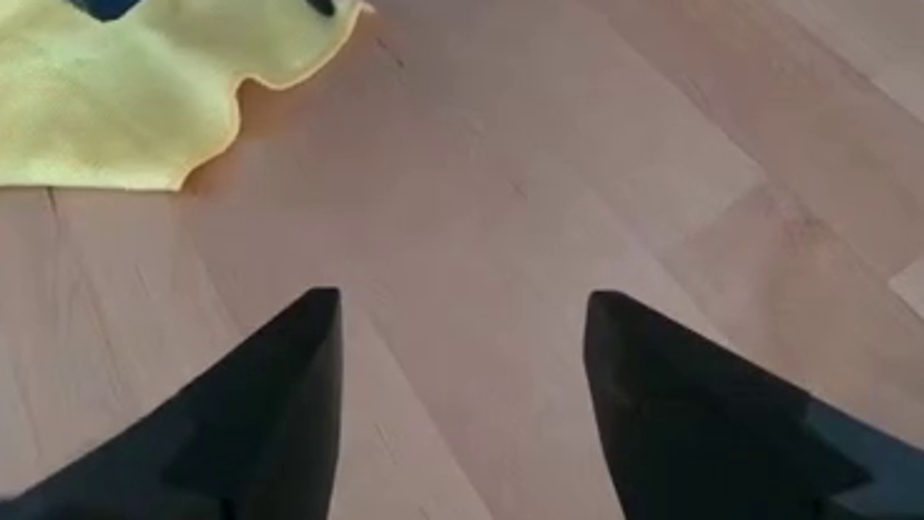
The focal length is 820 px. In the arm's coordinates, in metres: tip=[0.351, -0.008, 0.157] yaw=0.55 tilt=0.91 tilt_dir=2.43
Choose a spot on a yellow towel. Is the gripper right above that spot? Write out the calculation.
Yellow towel: pixel (36, 96)
Spot straight below the gripper: (639, 491)
Offset right in the picture ≈ -0.261 m
Offset up in the picture ≈ 0.192 m
Picture right, in the arm's axes = (cos(yaw), sin(yaw)) = (cos(0.55), sin(0.55)) = (0.853, 0.523)
Picture up, in the arm's axes = (-sin(yaw), cos(yaw)) = (-0.523, 0.853)
Move = offset right × picture right + offset up × picture up = -0.261 × (0.853, 0.523) + 0.192 × (-0.523, 0.853) = (-0.323, 0.027) m
Target = tip + move = (0.351, -0.008) + (-0.323, 0.027) = (0.028, 0.019) m
Distance to move = √((-0.323)² + 0.027²) = 0.324 m
Lined up (within 0.02 m)? 0.324 ≥ 0.02, so no
